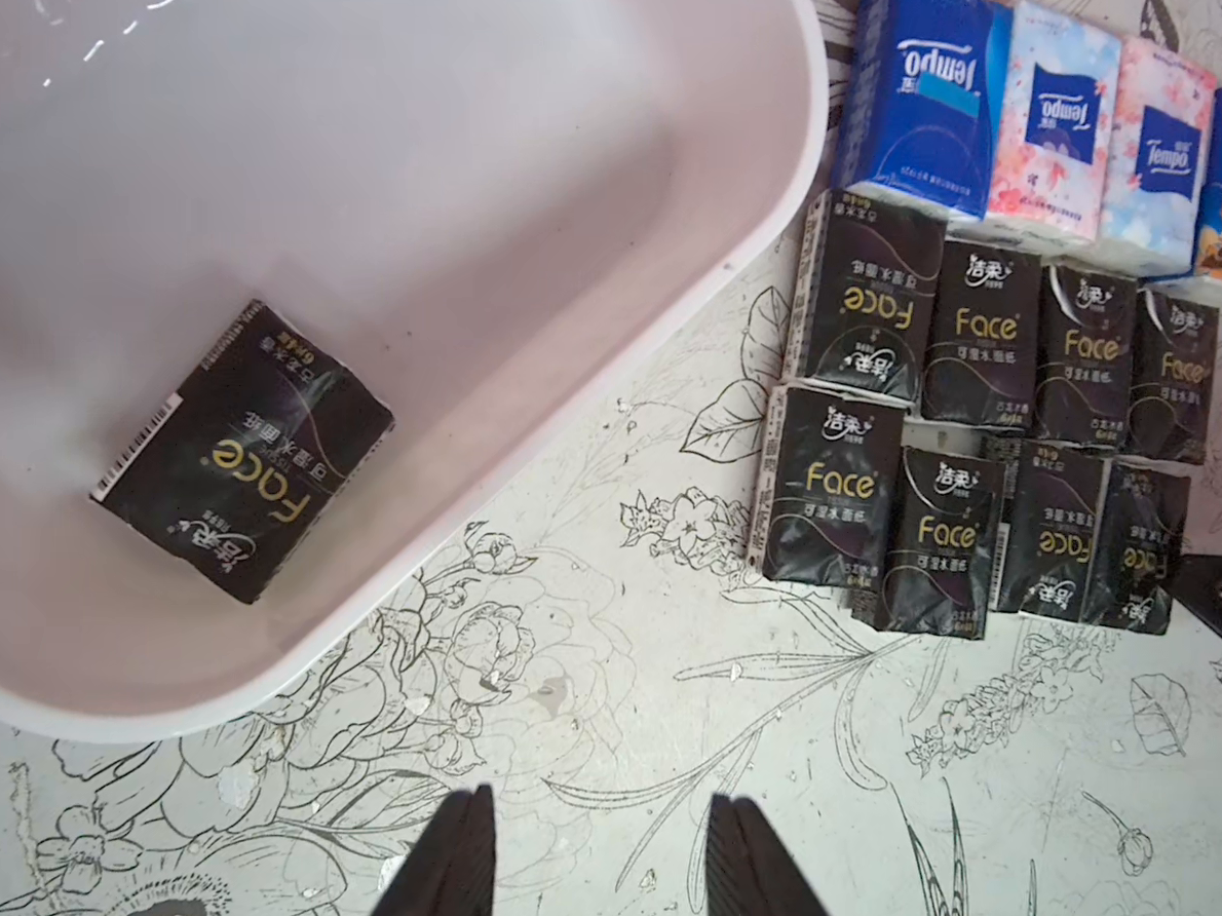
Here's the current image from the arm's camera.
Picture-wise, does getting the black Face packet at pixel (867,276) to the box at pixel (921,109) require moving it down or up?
Up.
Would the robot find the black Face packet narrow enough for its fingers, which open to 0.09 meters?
Yep.
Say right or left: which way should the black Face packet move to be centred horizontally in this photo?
Left.
